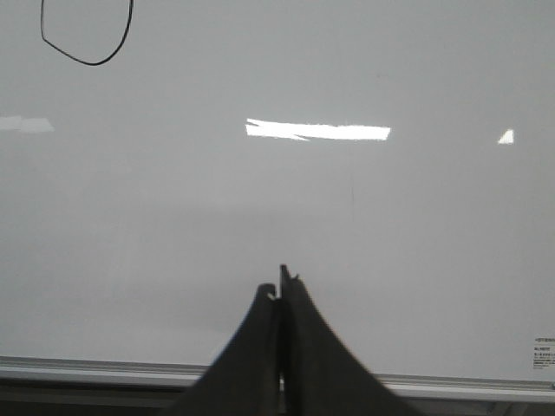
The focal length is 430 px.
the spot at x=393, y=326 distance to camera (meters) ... 0.35
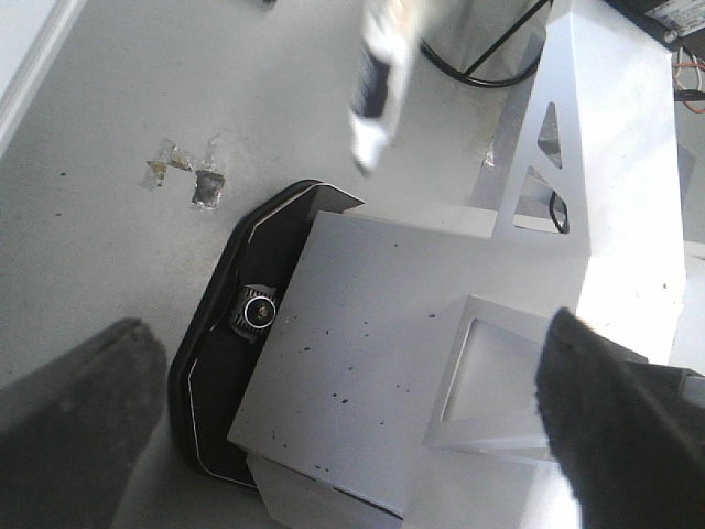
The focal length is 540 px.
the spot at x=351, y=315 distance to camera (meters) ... 0.71
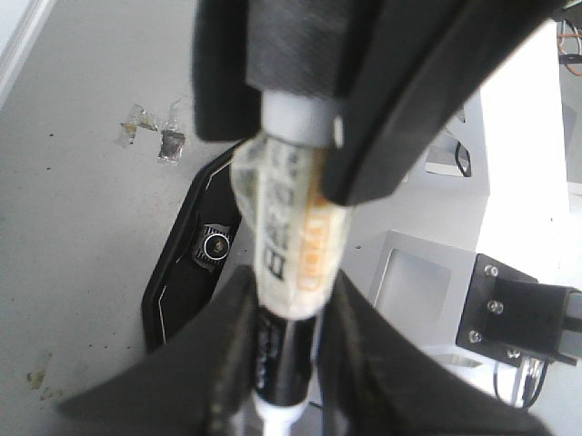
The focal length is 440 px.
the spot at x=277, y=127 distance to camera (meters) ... 0.08
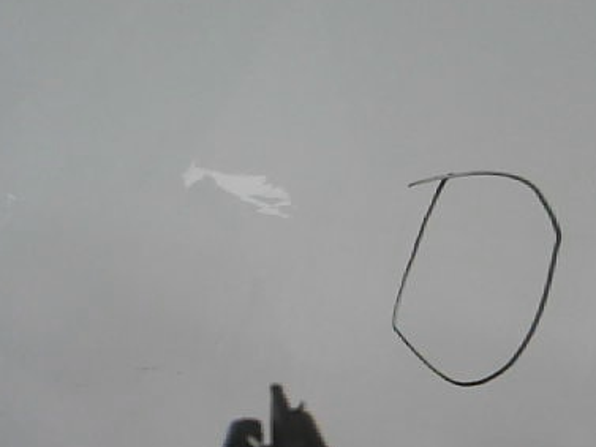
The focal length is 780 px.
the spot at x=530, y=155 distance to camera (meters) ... 0.41
